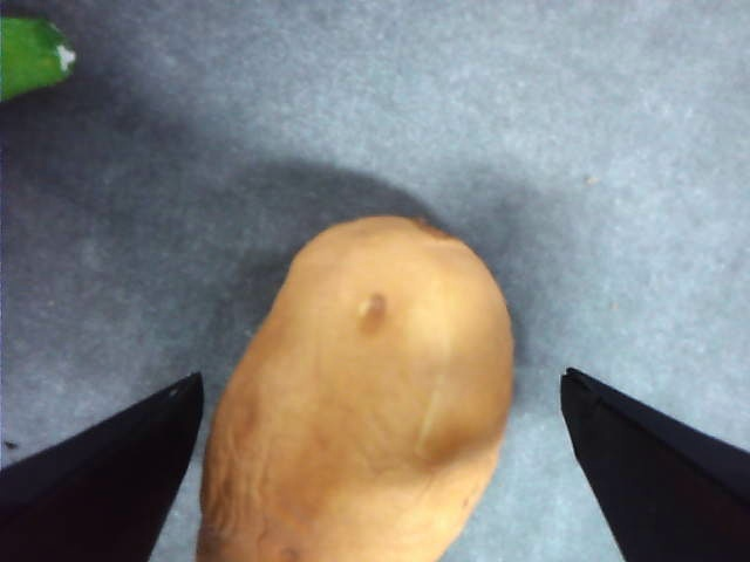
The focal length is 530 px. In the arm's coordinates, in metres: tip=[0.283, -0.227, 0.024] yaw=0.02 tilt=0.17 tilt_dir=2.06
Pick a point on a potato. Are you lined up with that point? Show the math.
Potato: at (368, 388)
Going straight down, the gripper lands at: (383, 389)
Offset right in the image ≈ 0.000 m
Offset up in the image ≈ 0.015 m
Image right, in the arm's axes = (cos(yaw), sin(yaw)) = (cos(0.02), sin(0.02)) = (1.000, 0.020)
Image up, in the arm's axes = (-sin(yaw), cos(yaw)) = (-0.020, 1.000)
Move = offset right × image right + offset up × image up = 0.000 × (1.000, 0.020) + 0.015 × (-0.020, 1.000) = (0.000, 0.015) m
Target = tip + move = (0.283, -0.227) + (0.000, 0.015) = (0.283, -0.212) m
Length of the move = √(0.000² + 0.015²) = 0.015 m
Lined up (within 0.02 m)? 0.015 < 0.02, so yes
